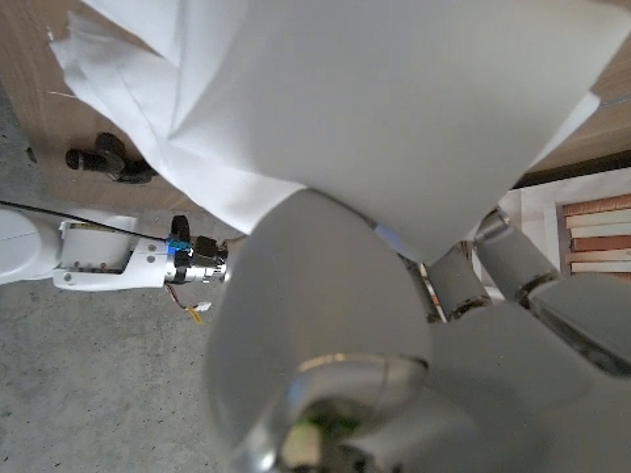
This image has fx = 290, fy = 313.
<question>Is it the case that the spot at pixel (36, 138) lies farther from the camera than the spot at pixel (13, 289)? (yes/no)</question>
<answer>no</answer>
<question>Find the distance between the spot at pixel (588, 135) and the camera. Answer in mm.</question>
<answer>358 millimeters</answer>
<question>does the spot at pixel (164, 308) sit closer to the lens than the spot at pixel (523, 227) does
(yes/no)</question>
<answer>no</answer>
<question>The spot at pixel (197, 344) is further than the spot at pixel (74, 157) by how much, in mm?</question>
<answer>426 millimeters</answer>
